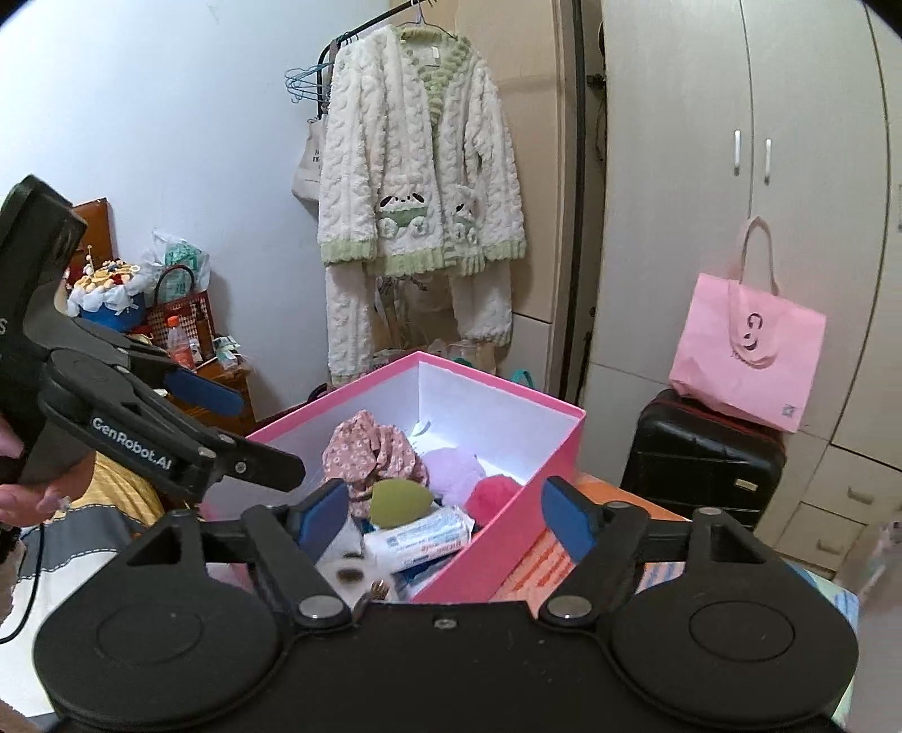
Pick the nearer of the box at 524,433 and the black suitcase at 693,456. box
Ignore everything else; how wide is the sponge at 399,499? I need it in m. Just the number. 0.050
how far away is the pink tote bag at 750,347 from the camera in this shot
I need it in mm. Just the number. 683
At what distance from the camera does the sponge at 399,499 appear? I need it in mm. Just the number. 331
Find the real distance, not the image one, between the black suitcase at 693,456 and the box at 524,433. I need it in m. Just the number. 0.547
